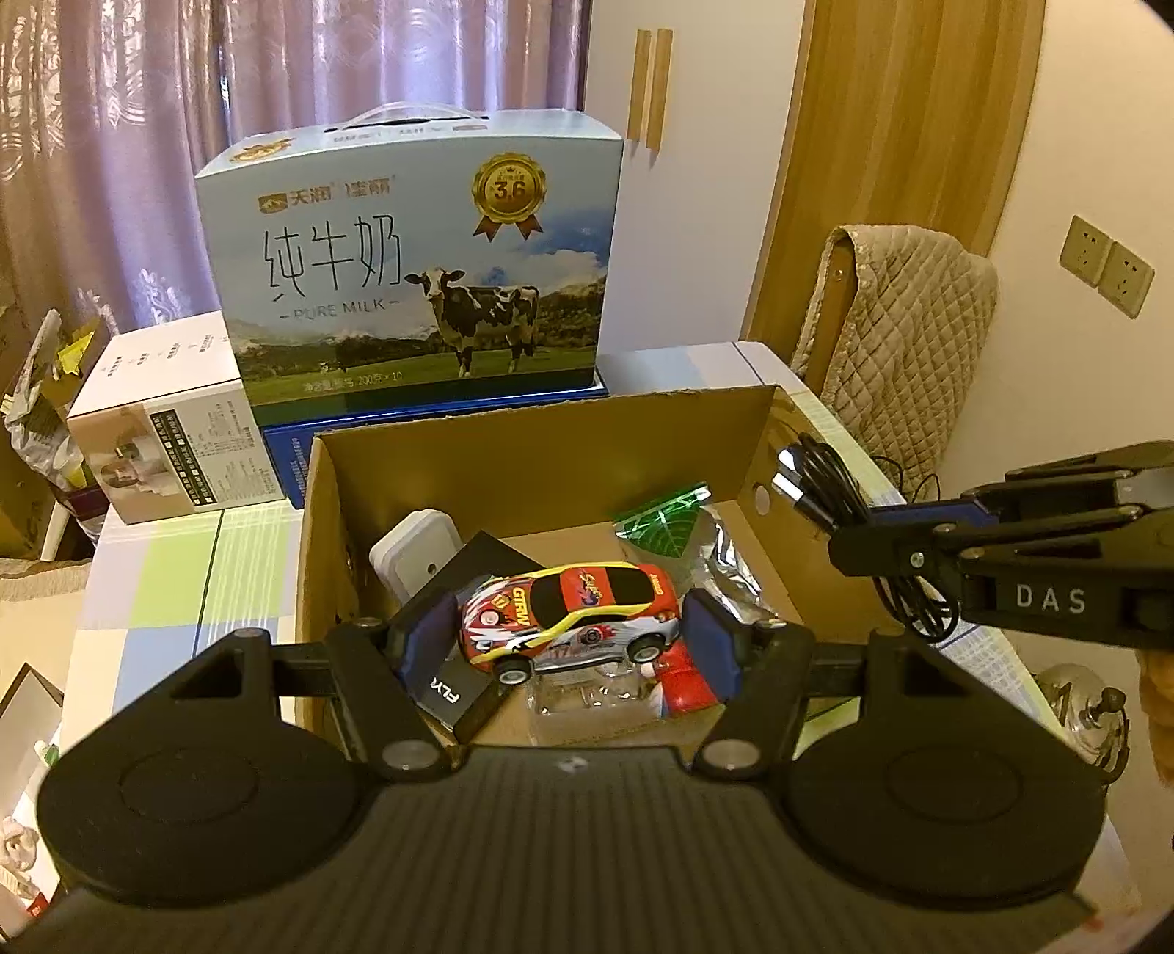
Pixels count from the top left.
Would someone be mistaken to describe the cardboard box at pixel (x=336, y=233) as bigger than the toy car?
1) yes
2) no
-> 2
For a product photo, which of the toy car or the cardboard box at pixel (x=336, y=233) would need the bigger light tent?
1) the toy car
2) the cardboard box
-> 2
